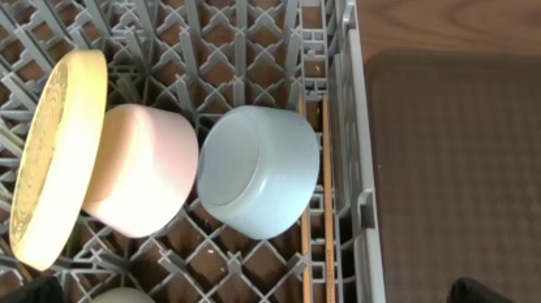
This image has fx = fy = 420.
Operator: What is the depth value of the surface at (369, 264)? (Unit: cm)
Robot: The depth is 32.5 centimetres.
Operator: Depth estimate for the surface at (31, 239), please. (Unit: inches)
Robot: Looks like 11.1 inches.
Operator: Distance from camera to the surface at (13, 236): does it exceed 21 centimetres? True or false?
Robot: True
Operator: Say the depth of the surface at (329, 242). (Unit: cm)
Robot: Roughly 40.7 centimetres from the viewpoint.
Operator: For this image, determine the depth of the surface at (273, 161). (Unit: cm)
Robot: I'd say 32.6 centimetres.
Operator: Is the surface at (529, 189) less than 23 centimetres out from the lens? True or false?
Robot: False
